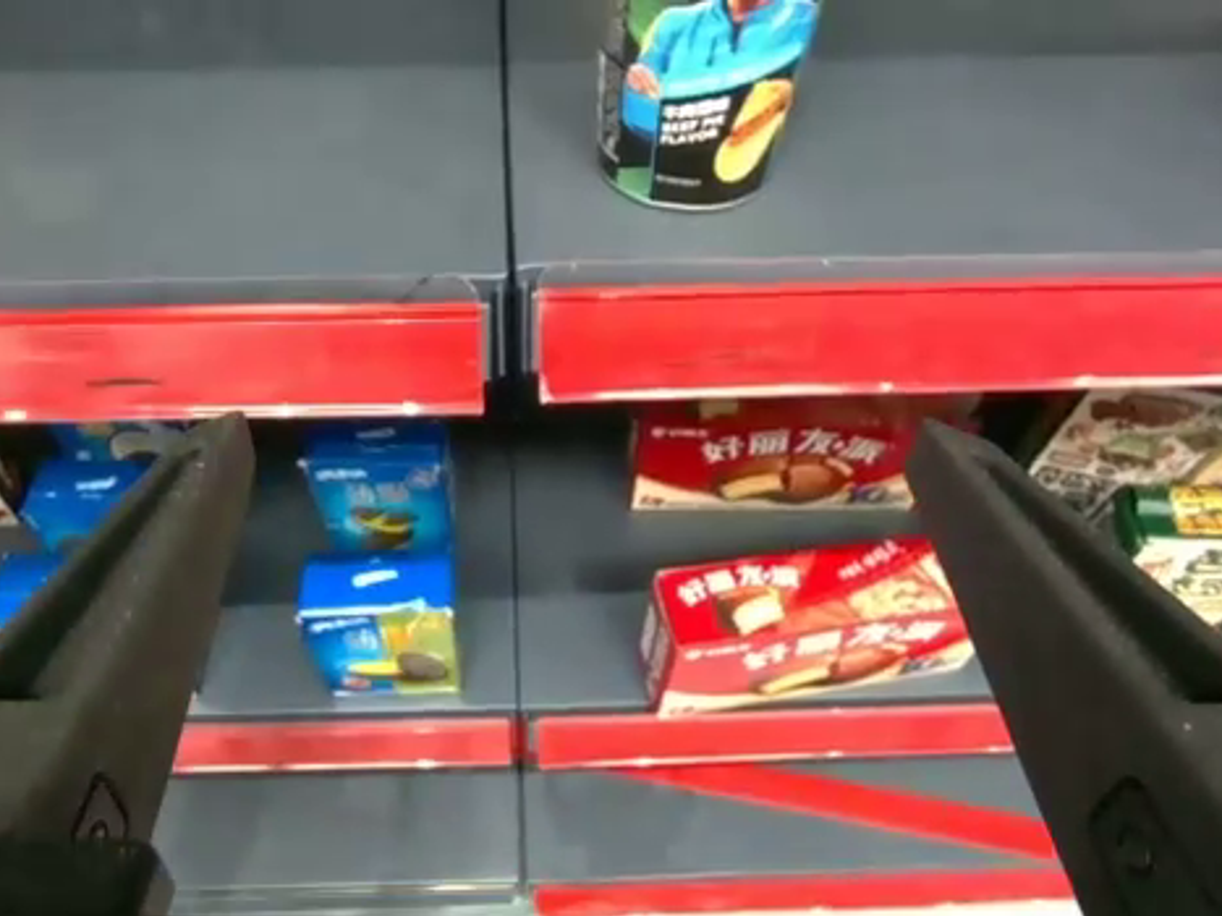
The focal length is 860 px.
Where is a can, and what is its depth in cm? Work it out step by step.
Pixel: (699, 56)
Endpoints: (600, 104), (788, 104)
Size in pixels = 788 - 600 = 188 px
Actual size ≈ 6.5 cm
Distance from the camera = focal length · actual size / size in pixels = 860 · 6.5 / 188 = 29.7 cm
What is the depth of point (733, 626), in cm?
56.4
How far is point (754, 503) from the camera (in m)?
0.75
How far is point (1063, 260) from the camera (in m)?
0.30
